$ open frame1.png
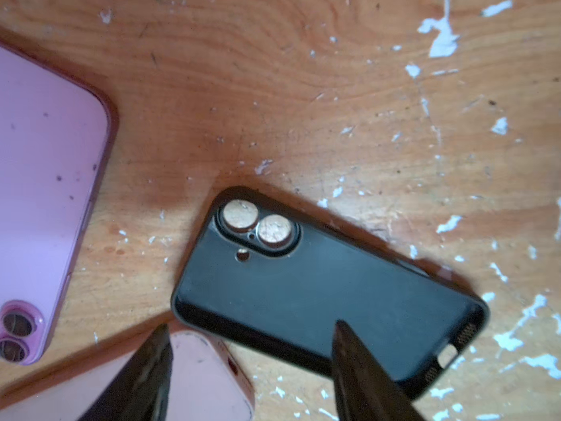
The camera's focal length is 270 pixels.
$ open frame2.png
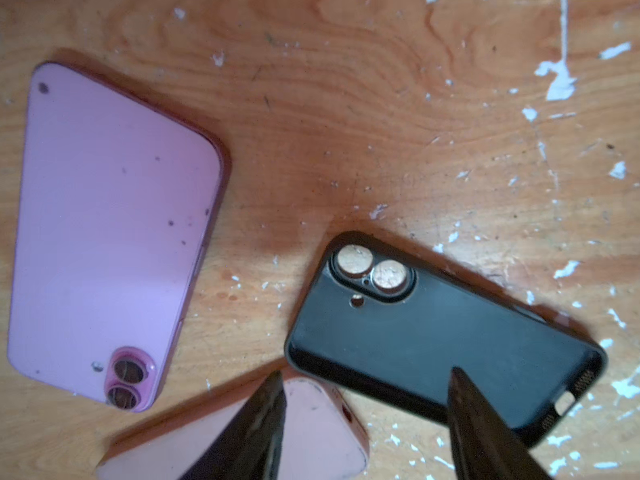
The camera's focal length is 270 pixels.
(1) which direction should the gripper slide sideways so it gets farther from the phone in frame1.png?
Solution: right
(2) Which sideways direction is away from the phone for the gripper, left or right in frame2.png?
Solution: right
